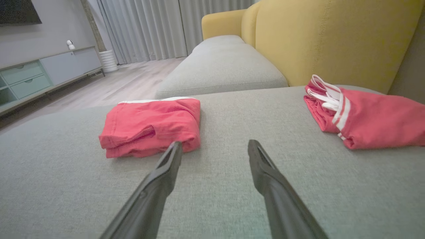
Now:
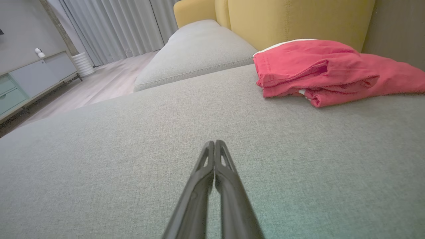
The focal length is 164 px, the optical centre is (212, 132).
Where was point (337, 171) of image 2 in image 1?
[371, 226]
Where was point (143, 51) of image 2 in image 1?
[166, 57]
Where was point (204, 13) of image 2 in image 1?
[230, 28]
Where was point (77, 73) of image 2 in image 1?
[101, 69]
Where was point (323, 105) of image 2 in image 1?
[357, 148]
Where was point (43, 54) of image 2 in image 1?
[74, 46]
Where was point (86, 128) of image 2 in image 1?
hidden
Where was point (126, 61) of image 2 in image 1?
[149, 63]
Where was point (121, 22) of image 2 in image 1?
[150, 27]
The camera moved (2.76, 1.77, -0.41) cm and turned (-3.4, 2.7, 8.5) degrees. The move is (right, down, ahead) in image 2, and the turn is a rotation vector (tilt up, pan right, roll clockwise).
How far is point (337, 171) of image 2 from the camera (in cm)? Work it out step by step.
In image 1: (371, 226)
Lens distortion: too large to triangulate
Estimated depth ≈ 15.8 cm
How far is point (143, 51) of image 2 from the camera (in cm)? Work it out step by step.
In image 1: (166, 57)
Lens distortion: small
With the camera's turn undone = (166, 57) rotated by (3.4, -2.7, -8.5) degrees = (144, 52)
Parallax in x = 144 - 143 = 1 px, too small to triangulate
Estimated depth ≈ 356.4 cm
